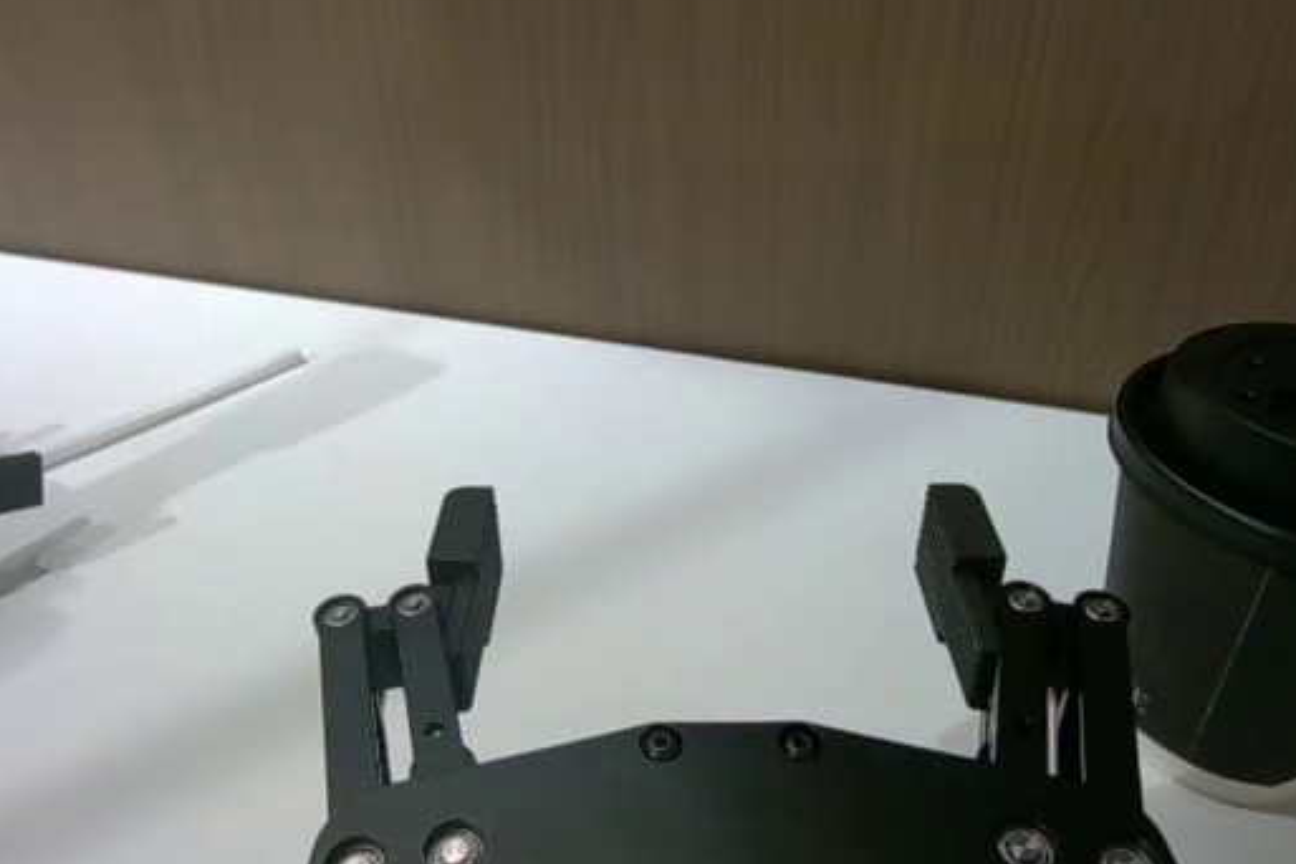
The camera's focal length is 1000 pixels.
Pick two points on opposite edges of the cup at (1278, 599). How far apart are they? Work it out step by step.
Actual size ~ 11.6 cm
Edge pixels: (1278, 324), (1278, 794)
Apparent size = 794 - 324 = 470 px
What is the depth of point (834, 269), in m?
0.418
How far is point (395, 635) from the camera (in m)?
0.150
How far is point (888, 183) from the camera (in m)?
0.392
